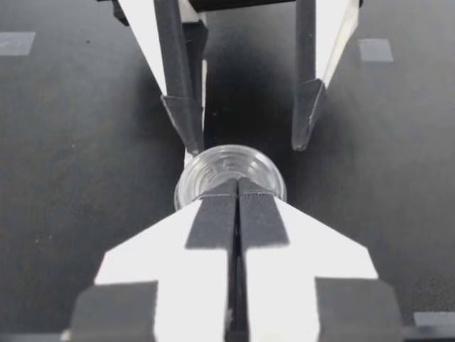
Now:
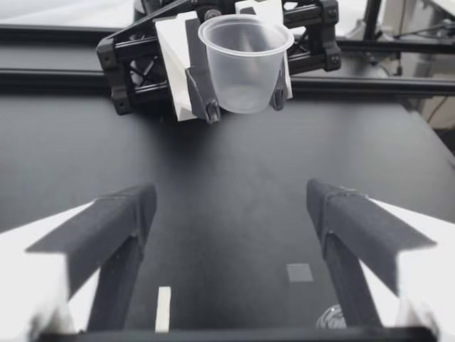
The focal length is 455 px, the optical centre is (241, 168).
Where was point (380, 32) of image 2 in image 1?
out of view
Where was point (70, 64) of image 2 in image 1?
out of view
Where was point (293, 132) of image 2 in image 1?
out of view
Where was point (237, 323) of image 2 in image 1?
[292, 106]
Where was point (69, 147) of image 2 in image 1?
out of view
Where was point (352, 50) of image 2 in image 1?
out of view
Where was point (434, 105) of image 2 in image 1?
out of view
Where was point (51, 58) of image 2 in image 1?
out of view
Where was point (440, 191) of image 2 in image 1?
out of view
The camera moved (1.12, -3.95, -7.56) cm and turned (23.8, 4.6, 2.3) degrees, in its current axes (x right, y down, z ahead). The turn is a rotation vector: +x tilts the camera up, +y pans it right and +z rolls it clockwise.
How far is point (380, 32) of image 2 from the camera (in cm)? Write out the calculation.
In image 1: out of view, so can't triangulate
Estimated depth ≈ 75.9 cm
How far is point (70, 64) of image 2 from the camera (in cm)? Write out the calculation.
In image 1: out of view, so can't triangulate
Estimated depth ≈ 64.0 cm
